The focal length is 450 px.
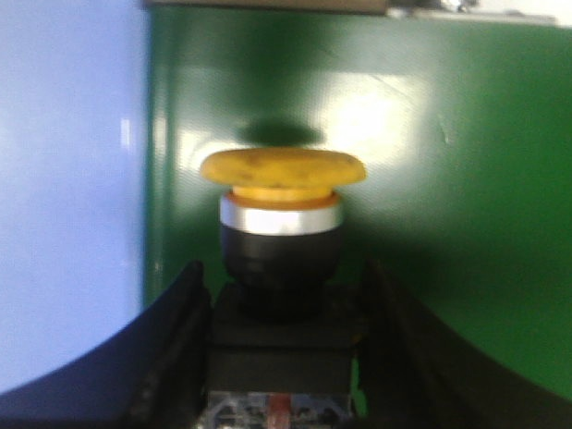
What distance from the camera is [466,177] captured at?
15.5 centimetres

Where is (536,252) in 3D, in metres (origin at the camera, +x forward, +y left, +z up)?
(0.160, -0.088, -0.013)

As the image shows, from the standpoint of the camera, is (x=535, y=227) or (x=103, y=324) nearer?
(x=535, y=227)

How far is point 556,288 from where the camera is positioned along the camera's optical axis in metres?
0.163

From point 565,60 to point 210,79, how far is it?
117mm

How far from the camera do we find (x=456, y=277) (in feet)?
0.534

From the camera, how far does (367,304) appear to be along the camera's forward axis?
12.0cm

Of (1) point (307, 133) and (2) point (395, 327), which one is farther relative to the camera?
(1) point (307, 133)

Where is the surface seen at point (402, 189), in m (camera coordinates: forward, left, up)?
(0.156, -0.040, 0.009)

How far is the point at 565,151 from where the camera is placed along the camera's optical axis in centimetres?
15.2

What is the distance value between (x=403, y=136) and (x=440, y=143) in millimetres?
13

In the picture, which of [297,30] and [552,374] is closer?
[297,30]

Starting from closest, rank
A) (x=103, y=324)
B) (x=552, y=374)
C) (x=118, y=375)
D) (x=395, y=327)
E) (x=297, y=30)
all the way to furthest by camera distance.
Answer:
(x=118, y=375) < (x=395, y=327) < (x=297, y=30) < (x=552, y=374) < (x=103, y=324)

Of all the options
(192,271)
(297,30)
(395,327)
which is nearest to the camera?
(395,327)

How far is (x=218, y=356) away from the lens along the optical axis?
0.105m

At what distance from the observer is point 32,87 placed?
0.215m

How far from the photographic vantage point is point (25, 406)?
0.062m

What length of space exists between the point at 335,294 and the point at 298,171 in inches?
1.71

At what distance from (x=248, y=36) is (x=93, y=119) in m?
0.107

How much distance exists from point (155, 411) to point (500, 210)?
131 millimetres

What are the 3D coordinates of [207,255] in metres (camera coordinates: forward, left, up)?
(0.161, 0.028, -0.014)

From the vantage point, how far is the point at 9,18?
0.208 m

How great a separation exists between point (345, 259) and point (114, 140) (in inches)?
5.06
